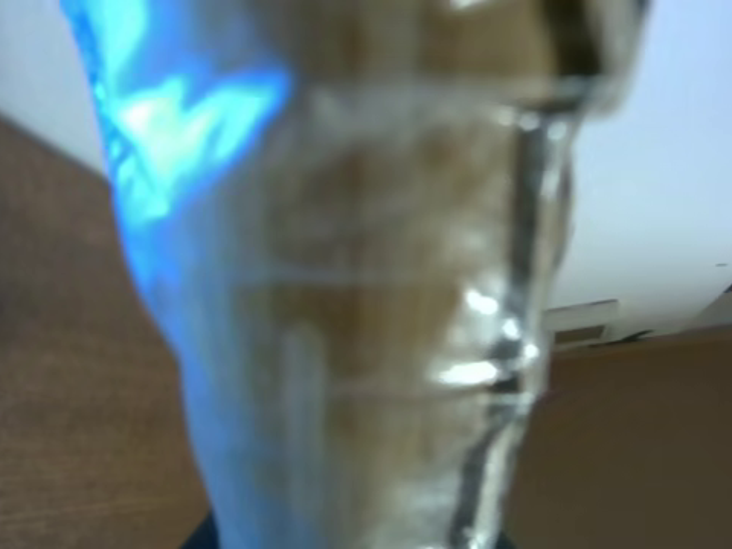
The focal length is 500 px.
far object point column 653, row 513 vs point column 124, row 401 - Point column 653, row 513
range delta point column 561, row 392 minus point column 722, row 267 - 200 mm
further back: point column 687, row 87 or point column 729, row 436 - Point column 729, row 436
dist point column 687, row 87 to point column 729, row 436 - 561 mm
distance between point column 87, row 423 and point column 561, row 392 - 597 mm
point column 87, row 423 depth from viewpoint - 201 mm
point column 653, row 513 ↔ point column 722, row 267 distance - 317 mm
